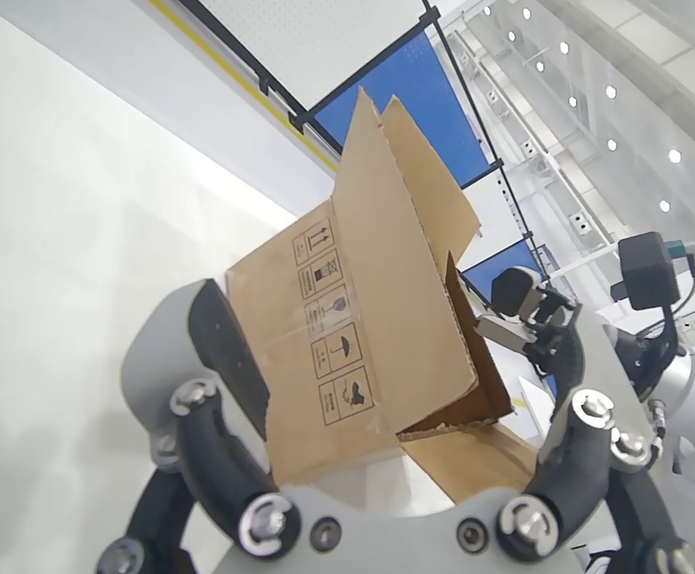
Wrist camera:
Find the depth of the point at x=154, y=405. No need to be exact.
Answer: 9 centimetres
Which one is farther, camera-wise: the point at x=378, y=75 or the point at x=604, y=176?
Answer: The point at x=604, y=176
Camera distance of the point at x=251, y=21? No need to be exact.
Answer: 202 centimetres
